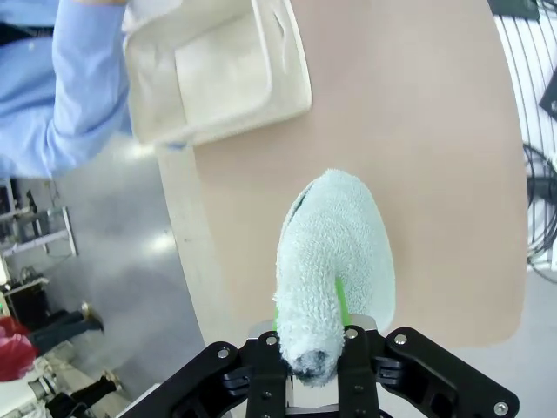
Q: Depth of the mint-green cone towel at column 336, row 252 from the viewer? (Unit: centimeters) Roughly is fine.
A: Approximately 15cm.
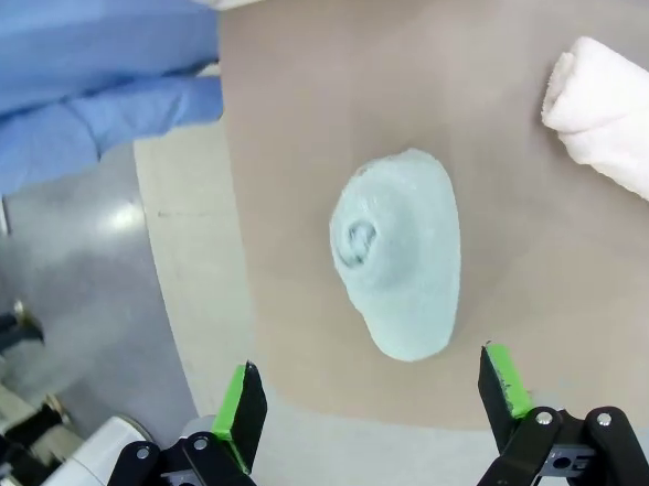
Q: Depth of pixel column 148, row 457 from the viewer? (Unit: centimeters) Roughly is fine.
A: Approximately 9cm.
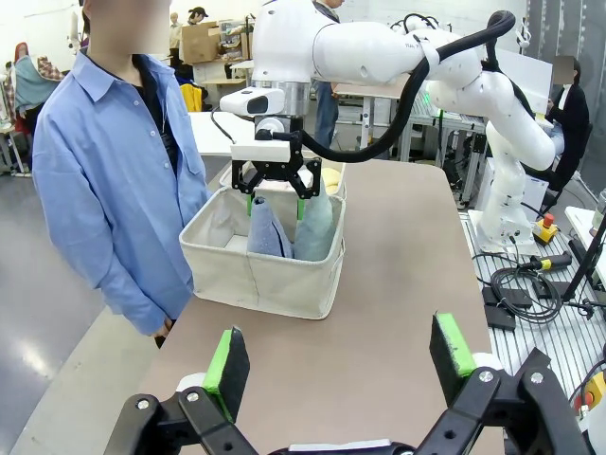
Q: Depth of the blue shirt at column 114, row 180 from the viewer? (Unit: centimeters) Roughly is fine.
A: Approximately 63cm.
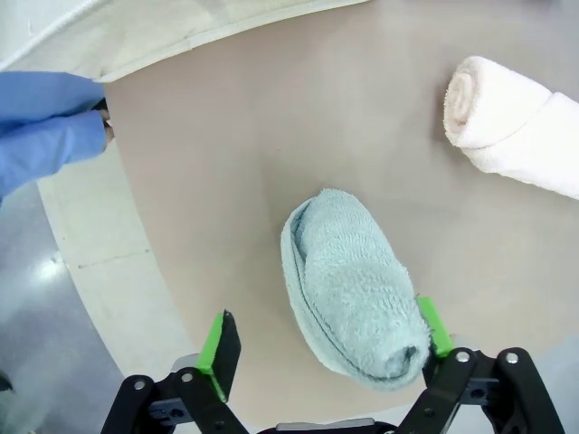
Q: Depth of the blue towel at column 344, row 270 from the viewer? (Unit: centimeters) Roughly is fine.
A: Approximately 14cm.
